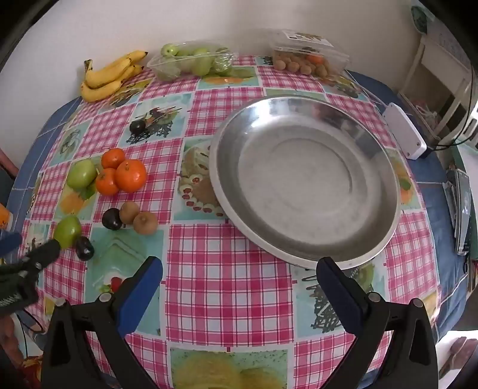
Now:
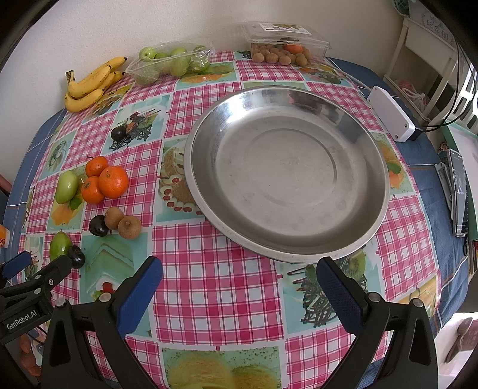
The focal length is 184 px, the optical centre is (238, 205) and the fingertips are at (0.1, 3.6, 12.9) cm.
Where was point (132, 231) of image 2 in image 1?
[148, 228]
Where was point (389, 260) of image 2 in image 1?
[395, 272]
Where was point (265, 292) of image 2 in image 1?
[279, 296]
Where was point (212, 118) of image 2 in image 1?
[236, 121]
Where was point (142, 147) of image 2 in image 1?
[161, 143]
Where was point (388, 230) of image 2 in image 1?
[395, 244]
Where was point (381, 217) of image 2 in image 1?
[392, 231]
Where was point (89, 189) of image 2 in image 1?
[104, 181]
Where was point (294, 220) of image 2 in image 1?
[310, 228]
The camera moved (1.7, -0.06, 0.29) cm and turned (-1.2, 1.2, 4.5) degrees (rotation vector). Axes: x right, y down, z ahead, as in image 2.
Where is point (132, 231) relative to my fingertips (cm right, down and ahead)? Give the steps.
Match in image 1: (148, 228)
Lens distortion: too large to triangulate
Estimated depth ≈ 15.9 cm
Right of the camera ≈ -10.4 cm
Down from the camera ≈ 2.6 cm
From the fingertips = (right, down, depth) − fingertips = (-10.4, 2.6, 15.9) − (0.1, 3.6, 12.9) = (-10.5, -1.0, 3.0) cm
Between the fingers? no
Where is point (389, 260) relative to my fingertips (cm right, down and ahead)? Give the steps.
Match in image 1: (395, 272)
Lens distortion: too large to triangulate
Estimated depth ≈ 14.9 cm
Right of the camera ≈ 17.3 cm
Down from the camera ≈ 6.2 cm
From the fingertips = (right, down, depth) − fingertips = (17.3, 6.2, 14.9) − (0.1, 3.6, 12.9) = (17.2, 2.6, 2.0) cm
Between the fingers? no
